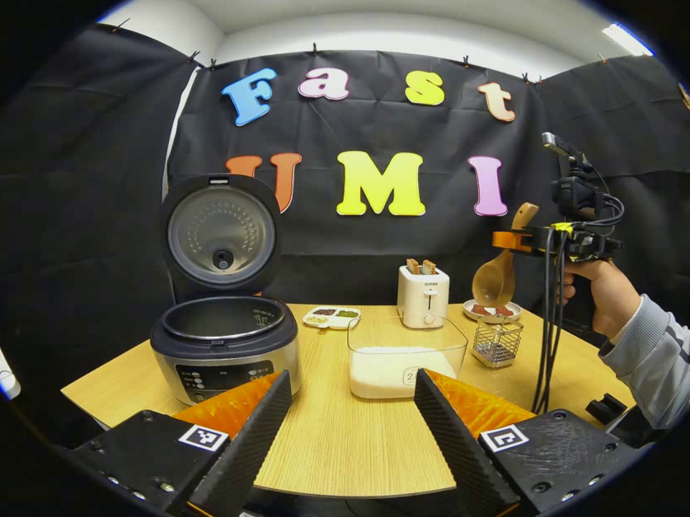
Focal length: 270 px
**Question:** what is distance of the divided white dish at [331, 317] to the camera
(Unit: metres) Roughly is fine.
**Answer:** 0.74 m.

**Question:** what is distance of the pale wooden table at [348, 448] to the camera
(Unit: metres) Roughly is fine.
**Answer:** 0.25 m.

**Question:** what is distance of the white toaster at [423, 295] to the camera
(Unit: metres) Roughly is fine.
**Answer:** 0.63 m.

